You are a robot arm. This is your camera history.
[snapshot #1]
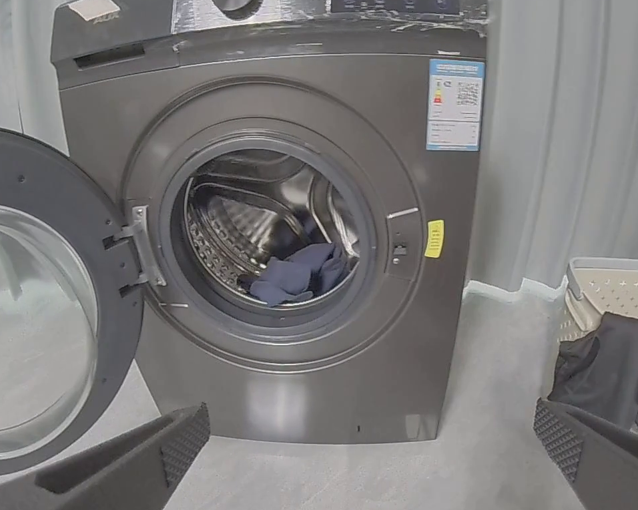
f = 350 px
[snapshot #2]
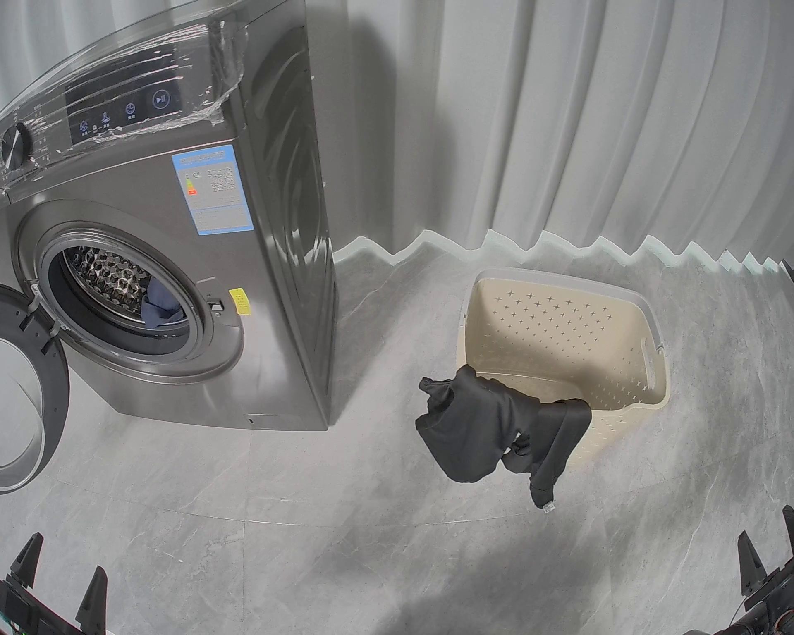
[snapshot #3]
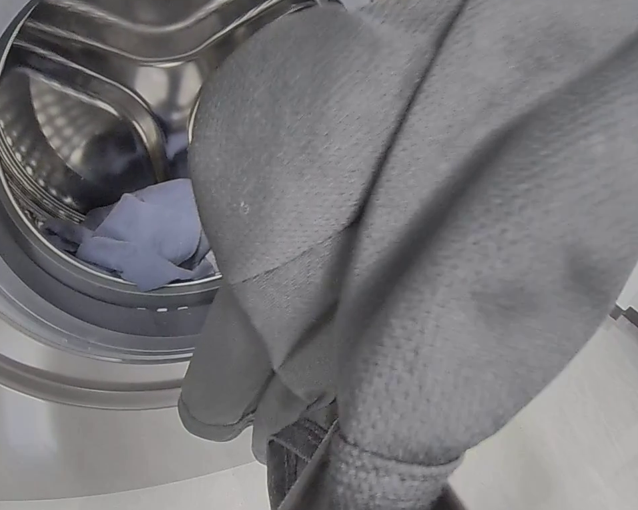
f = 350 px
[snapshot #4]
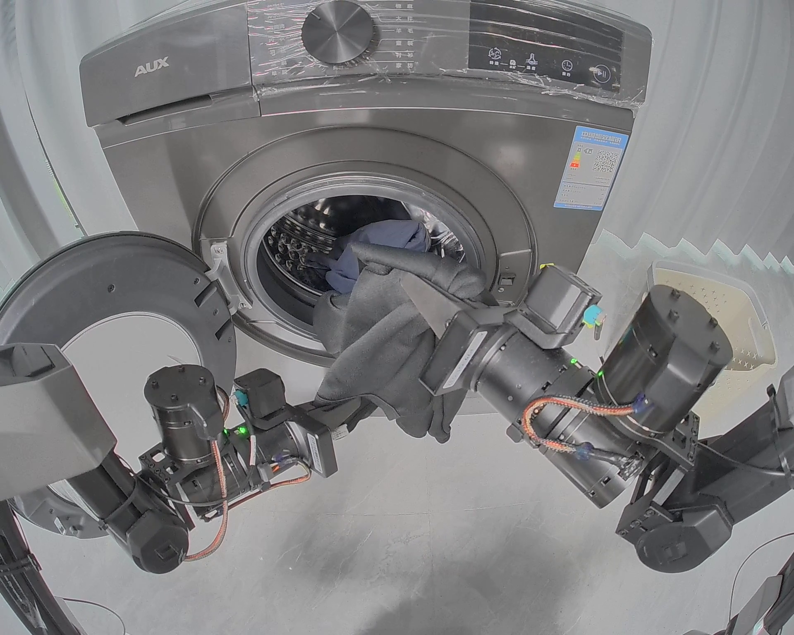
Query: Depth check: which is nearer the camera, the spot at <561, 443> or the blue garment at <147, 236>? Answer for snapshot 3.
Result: The blue garment at <147, 236>
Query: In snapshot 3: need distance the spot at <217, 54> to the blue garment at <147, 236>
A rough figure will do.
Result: 10 inches
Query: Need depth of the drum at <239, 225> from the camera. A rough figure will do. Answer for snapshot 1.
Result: 33 inches
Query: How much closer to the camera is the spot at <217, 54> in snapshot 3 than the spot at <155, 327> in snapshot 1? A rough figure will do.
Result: 7 inches
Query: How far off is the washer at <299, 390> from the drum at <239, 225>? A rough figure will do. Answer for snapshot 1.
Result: 16 inches
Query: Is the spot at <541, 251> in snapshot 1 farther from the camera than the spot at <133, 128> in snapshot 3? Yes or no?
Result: Yes
